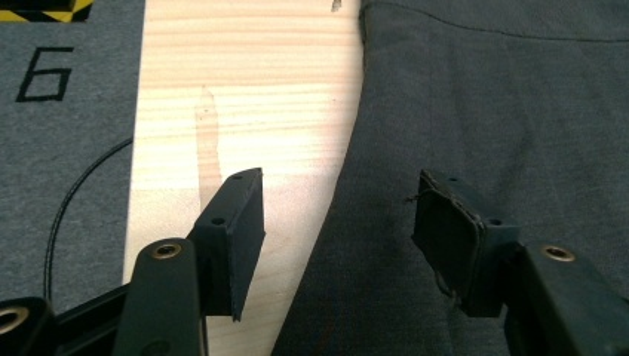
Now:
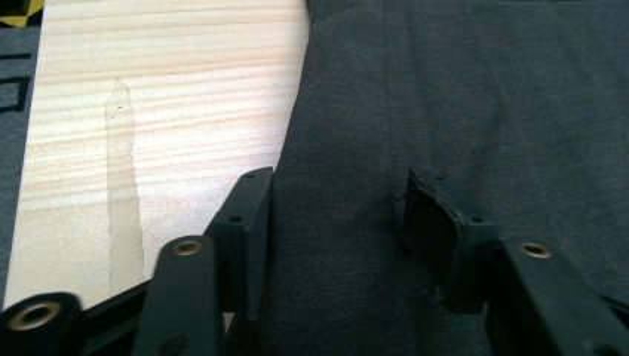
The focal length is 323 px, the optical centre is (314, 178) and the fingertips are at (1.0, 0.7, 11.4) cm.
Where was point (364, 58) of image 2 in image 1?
[413, 85]
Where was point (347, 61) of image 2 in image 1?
[401, 87]
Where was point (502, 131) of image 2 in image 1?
[527, 154]
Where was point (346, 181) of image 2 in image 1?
[396, 186]
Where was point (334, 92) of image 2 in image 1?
[390, 112]
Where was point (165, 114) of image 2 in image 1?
[243, 119]
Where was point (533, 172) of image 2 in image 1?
[553, 192]
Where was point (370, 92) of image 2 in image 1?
[417, 114]
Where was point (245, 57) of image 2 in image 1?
[308, 74]
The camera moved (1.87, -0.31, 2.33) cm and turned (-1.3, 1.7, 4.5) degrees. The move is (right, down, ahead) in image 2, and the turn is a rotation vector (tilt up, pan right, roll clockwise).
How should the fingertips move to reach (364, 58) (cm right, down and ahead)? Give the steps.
Same point in image 1: (413, 85)
Lens distortion: small
Without the rotation = (413, 85) rotated by (1.3, -1.7, -4.5) degrees = (395, 71)
Parallax in x = 395 − 364 = 31 px
Pixels from centre = 395 − 314 = 81 px
Depth = (focal length × move right − pixels from centre × move ahead) / parallax = (323 × 1.87 − 81 × 2.33) / 31 = (604.01 − 188.73) / 31 = 415.28 / 31 = 13.4 cm
Right of the camera = (x − centre x) × depth / focal length = (364 − 314) × 13.4 / 323 = 2.1 cm
Down from the camera = (y − centre y) × depth / focal length = (58 − 178) × 13.4 / 323 = -5.0 cm
From the fingertips = (right, down, depth) − fingertips = (2.1, -5.0, 13.4) − (1.0, 0.7, 11.4) = (1.1, -5.7, 2.0) cm
Would the fingertips close on that exact spot? no
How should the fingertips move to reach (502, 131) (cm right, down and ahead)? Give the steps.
Same point in image 1: (527, 154)
Lens distortion: small
Without the rotation = (527, 154) rotated by (1.3, -1.7, -4.5) degrees = (511, 131)
Parallax in x = 511 − 502 = 9 px, too small to triangulate
Depth by eye ≈ 13.8 cm
Right of the camera = (x − centre x) × depth / focal length = (502 − 314) × 13.8 / 323 = 8.0 cm
Down from the camera = (y − centre y) × depth / focal length = (131 − 178) × 13.8 / 323 = -2.0 cm
From the fingertips = (right, down, depth) − fingertips = (8.0, -2.0, 13.8) − (1.0, 0.7, 11.4) = (7.0, -2.7, 2.4) cm
Would the fingertips close on that exact spot? no
